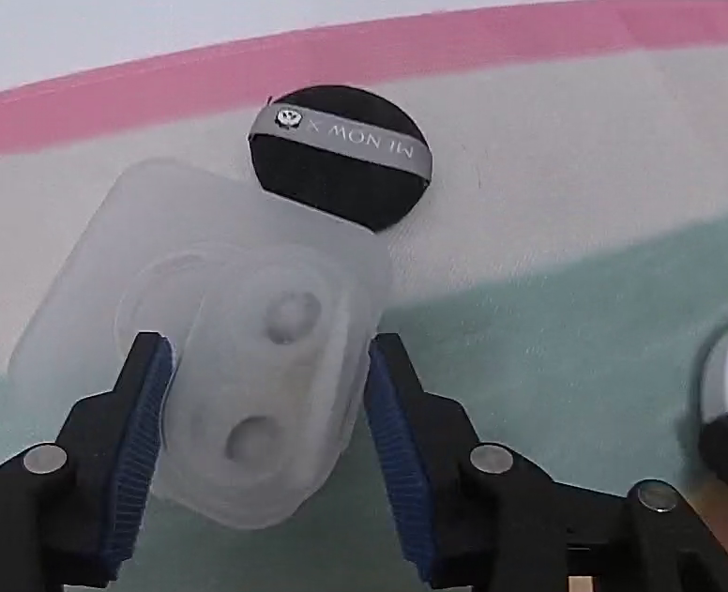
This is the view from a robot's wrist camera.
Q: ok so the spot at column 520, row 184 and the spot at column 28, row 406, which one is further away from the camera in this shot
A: The spot at column 520, row 184
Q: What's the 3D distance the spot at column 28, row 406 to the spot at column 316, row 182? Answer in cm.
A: 10.8 centimeters
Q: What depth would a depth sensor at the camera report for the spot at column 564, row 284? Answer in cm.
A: 17.5 centimeters
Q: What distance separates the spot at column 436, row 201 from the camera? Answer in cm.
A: 18.1 centimeters
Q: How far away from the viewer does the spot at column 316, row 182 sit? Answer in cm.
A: 16.6 centimeters
